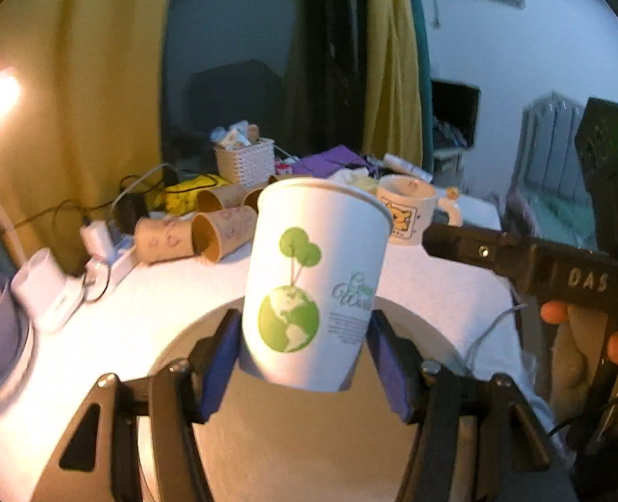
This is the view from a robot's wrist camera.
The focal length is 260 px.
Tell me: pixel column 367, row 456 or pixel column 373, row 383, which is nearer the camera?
pixel column 367, row 456
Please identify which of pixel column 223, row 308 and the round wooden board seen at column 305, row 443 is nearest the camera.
round wooden board seen at column 305, row 443
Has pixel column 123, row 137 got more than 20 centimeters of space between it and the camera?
yes
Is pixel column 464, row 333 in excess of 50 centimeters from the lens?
no
